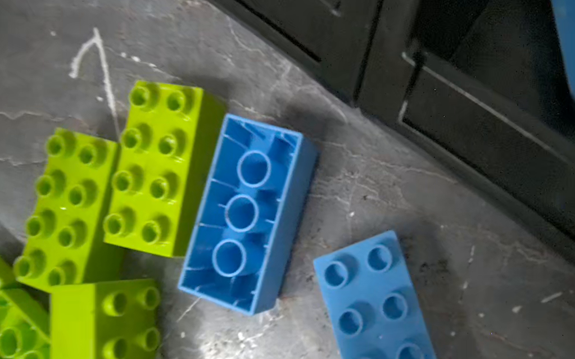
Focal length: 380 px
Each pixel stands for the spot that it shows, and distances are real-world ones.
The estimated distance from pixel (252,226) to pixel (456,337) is 86 millimeters.
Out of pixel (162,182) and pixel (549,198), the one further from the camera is pixel (162,182).
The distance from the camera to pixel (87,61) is 214 millimeters.
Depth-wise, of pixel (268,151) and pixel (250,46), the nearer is pixel (268,151).
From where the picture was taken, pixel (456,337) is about 128 millimeters away.
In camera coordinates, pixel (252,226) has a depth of 142 millimeters.
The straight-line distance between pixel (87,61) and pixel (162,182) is 88 millimeters.
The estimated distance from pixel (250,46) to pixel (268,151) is 54 millimeters.
